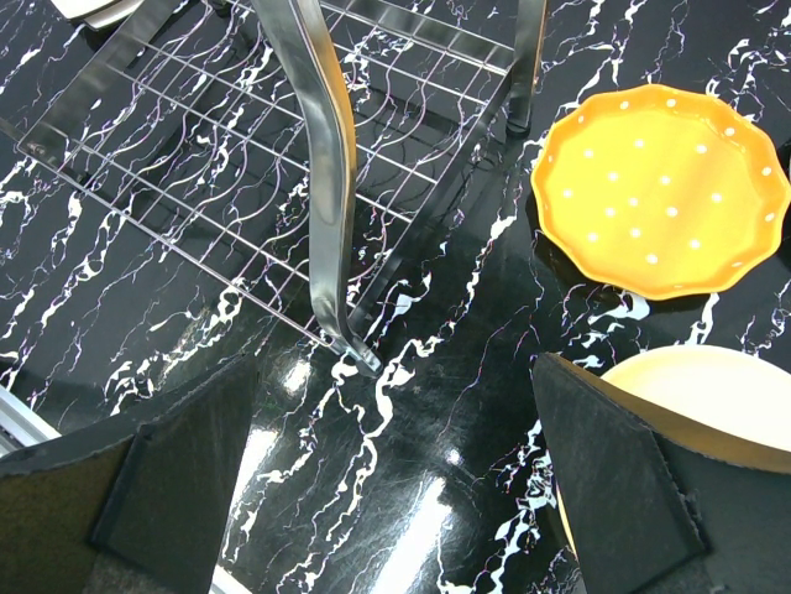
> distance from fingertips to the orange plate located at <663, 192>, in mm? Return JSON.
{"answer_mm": 357}
